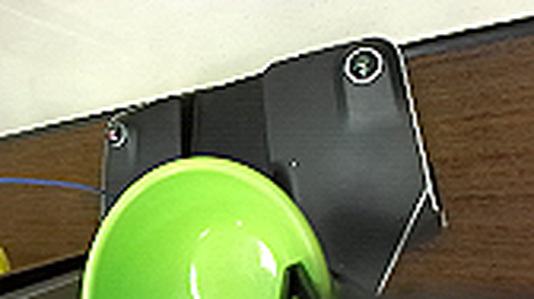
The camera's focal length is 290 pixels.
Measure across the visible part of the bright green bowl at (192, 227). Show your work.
True span ≈ 11.2 cm
Endpoints: (100, 227), (309, 227)
Apparent span = 309 − 100 = 209 px
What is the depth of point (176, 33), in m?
0.926
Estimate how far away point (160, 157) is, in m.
0.604
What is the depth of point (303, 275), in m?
0.122
